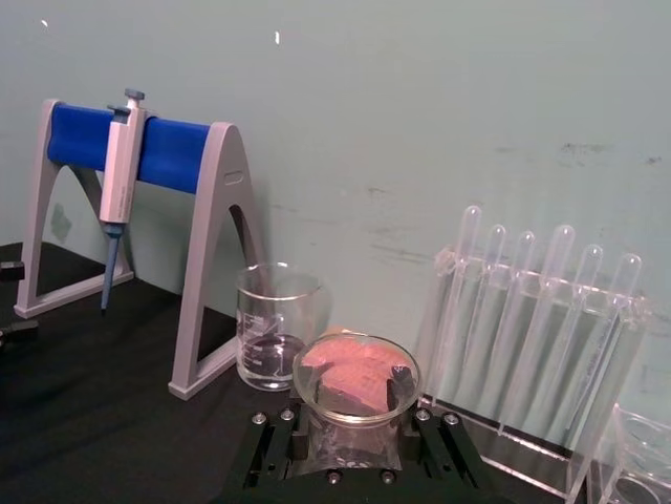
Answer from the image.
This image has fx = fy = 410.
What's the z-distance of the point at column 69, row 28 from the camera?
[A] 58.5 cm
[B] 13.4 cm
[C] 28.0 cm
[A]
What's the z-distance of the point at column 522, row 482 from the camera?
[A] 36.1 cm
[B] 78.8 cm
[A]
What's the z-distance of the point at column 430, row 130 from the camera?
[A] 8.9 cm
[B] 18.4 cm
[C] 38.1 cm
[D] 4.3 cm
[C]
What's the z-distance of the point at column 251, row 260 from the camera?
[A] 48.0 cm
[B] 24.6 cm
[A]
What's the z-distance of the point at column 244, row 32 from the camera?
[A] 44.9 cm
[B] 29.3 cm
[A]
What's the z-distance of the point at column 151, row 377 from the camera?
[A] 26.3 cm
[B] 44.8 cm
[B]
